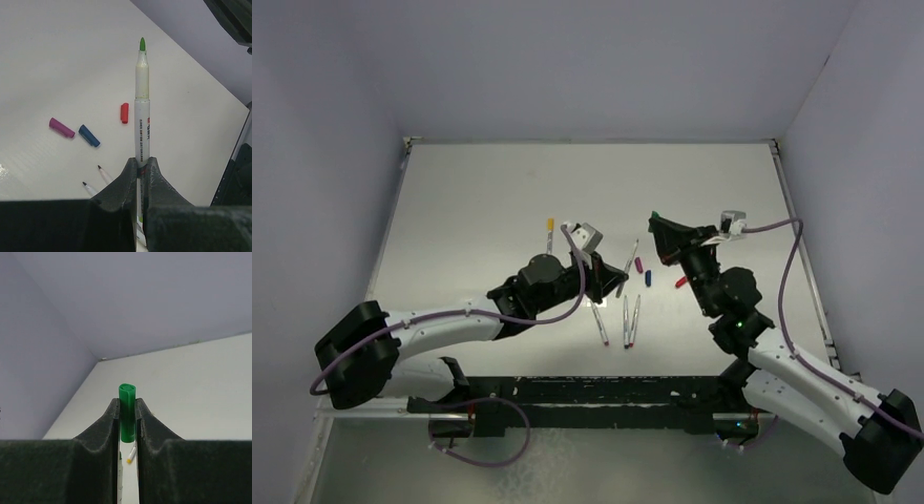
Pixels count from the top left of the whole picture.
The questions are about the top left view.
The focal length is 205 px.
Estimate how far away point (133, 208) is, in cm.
7.7
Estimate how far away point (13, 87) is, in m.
0.317
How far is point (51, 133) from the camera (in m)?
0.309
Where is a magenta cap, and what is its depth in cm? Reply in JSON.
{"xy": [61, 127], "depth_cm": 31.1}
